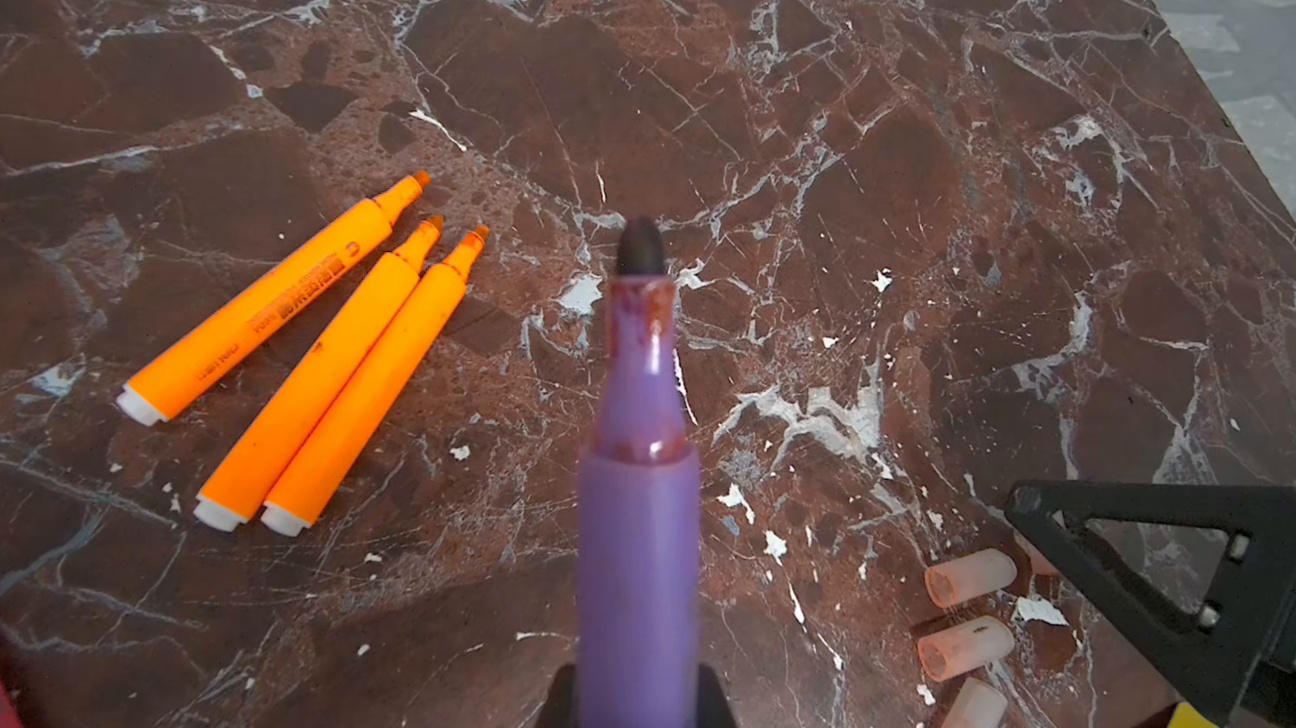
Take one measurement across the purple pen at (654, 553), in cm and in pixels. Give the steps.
Physical size: about 1.4 cm
Edges: (578, 553), (699, 553)
Size in the image = 699 - 578 = 121 px
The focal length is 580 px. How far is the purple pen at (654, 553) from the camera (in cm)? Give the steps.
Depth = focal length * physical size / size in the image = 580 * 1.4 / 121 = 6.7 cm
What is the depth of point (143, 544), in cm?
17.5
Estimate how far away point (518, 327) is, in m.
0.23
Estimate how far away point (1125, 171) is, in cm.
39.4
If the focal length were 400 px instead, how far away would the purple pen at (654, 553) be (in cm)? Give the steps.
Depth = focal length * physical size / size in the image = 400 * 1.4 / 121 = 4.6 cm
